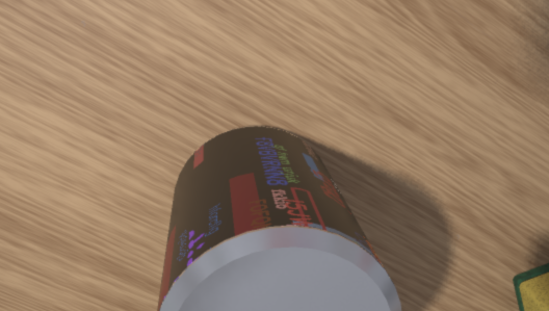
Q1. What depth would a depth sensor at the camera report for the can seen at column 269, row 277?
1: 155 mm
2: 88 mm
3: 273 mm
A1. 1

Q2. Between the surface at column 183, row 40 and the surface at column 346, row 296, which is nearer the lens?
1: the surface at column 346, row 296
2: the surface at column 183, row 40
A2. 1

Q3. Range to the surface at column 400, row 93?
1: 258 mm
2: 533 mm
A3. 1

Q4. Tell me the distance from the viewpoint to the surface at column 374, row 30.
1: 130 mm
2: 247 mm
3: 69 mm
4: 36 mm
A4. 2

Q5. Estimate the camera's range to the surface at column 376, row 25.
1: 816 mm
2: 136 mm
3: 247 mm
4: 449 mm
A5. 3

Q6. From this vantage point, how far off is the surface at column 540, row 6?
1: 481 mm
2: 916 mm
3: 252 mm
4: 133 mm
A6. 3

